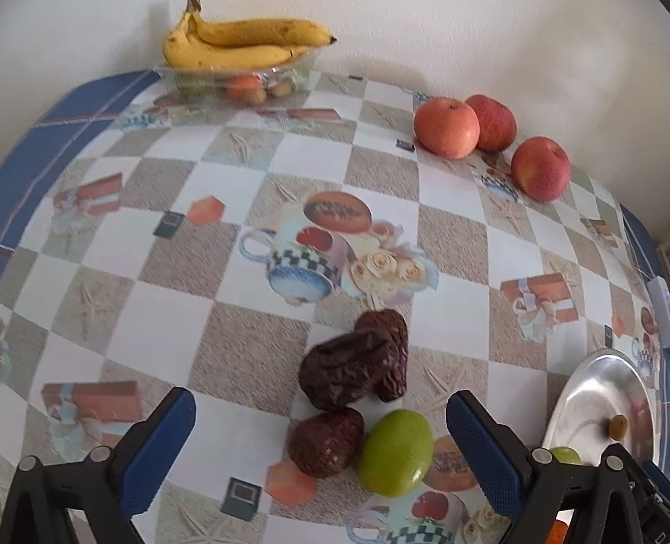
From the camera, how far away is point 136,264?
0.186 m

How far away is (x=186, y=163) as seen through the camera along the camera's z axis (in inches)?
9.28

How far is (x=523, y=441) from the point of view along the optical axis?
0.530ft

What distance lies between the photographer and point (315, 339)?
180mm

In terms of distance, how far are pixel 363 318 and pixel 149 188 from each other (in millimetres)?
208

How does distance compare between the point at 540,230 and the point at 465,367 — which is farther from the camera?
the point at 540,230

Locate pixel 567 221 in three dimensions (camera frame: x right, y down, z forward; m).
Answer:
(0.285, -0.070, 0.287)

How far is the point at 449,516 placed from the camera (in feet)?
0.433

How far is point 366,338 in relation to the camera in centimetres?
14.2

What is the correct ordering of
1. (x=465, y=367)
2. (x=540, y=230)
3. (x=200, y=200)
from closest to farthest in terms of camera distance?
1. (x=465, y=367)
2. (x=200, y=200)
3. (x=540, y=230)

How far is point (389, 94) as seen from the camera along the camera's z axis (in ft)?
1.152

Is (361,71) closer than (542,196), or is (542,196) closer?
(542,196)

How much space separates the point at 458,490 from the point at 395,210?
210 mm

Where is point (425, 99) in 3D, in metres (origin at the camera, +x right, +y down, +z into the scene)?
(0.128, -0.243, 0.359)

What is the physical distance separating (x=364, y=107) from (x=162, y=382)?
1.133ft

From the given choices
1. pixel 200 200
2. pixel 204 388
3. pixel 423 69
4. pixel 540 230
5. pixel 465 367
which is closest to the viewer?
pixel 204 388

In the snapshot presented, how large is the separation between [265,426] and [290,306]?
0.076m

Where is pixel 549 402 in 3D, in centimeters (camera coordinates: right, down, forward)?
(17.3, 9.8, 17.9)

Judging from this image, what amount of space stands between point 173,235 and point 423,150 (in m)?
0.252

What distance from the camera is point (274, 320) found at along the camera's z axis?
182 mm

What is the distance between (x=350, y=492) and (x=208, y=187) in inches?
9.47

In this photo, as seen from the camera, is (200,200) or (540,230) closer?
(200,200)

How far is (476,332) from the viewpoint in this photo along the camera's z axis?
0.648 feet
